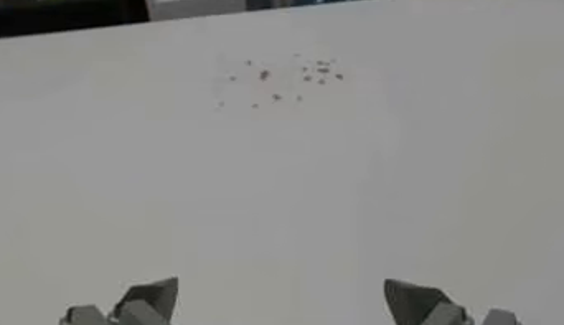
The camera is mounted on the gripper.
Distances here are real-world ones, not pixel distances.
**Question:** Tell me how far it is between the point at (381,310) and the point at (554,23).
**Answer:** Close to 39.1 centimeters.

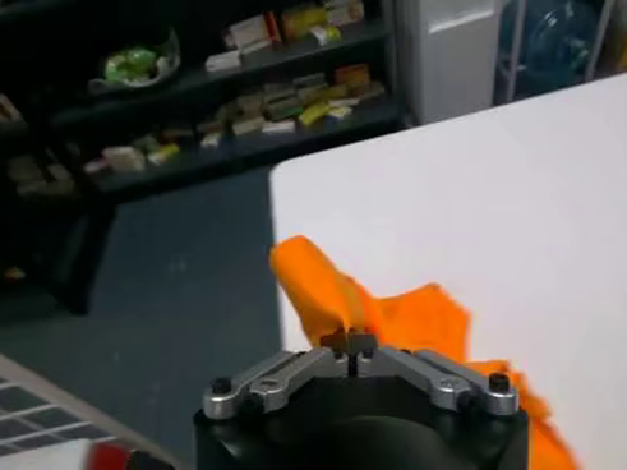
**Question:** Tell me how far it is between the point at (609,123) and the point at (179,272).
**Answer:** Close to 140.7 centimeters.

